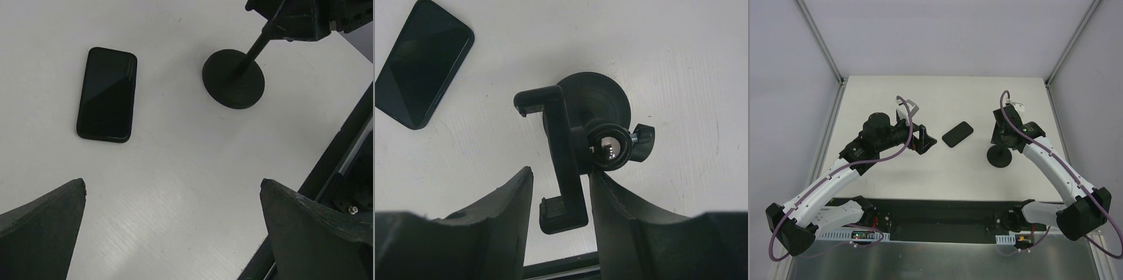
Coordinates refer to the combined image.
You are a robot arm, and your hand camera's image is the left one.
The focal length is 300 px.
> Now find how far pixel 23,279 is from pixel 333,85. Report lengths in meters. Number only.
0.628
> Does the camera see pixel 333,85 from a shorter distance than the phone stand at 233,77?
no
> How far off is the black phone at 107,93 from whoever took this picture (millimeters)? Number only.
432
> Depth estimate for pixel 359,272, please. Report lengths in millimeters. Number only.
69
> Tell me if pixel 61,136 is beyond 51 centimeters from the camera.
no
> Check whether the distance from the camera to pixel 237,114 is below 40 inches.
yes
